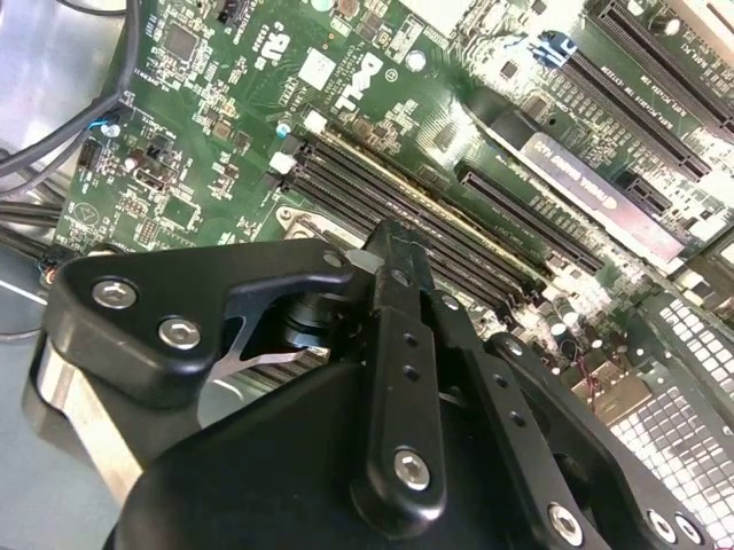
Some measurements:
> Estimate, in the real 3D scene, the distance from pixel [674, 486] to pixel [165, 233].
10.9 inches.
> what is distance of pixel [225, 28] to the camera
7.2 inches.
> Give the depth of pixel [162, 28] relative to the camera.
7.3 inches.
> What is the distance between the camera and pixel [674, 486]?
8.3 inches.
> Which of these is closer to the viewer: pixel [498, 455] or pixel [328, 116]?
Pixel [498, 455].
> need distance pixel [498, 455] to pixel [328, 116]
6.6 inches.
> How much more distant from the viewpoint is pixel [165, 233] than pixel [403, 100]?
1.5 inches.
